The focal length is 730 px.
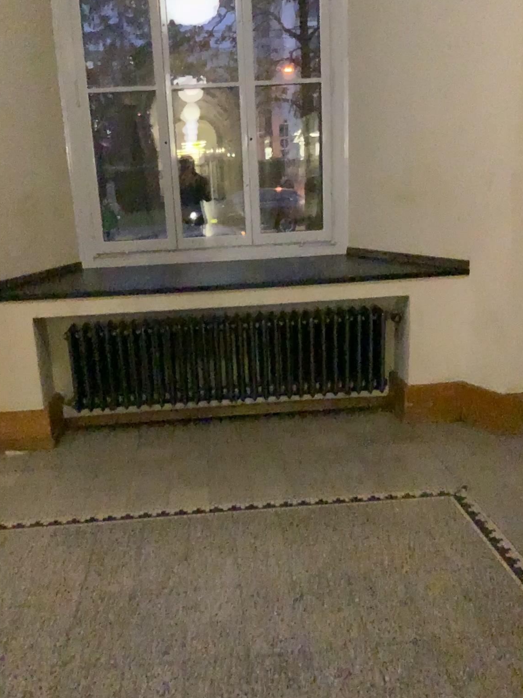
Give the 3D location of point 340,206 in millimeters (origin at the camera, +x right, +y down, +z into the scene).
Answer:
(536, -966, 4996)

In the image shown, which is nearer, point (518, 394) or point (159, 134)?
point (518, 394)

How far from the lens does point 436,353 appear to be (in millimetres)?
4362

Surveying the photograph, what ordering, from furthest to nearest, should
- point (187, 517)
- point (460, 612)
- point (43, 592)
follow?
1. point (187, 517)
2. point (43, 592)
3. point (460, 612)

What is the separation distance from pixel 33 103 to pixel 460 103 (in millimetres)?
2517

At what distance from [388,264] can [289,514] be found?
67.3 inches

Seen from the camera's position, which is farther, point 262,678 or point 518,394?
point 518,394

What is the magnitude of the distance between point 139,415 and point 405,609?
91.2 inches

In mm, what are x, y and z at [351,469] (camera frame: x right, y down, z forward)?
(458, 617, 3721)

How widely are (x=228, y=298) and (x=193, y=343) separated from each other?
1.13ft

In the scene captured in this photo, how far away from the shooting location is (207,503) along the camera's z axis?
11.1ft

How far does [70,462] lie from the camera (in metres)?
3.97

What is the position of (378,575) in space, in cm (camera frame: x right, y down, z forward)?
(44, 86, 274)

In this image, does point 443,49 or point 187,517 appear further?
point 443,49

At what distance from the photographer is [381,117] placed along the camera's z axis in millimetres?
4620

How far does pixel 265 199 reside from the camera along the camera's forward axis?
5.00 metres

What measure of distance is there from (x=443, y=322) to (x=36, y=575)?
2.66m

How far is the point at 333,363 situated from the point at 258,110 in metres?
1.78

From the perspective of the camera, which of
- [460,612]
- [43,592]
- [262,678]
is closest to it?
[262,678]

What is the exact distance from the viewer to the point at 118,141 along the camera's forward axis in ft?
15.8

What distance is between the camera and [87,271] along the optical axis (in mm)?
4903

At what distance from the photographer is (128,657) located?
7.57 feet

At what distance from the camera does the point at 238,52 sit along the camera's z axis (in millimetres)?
4766
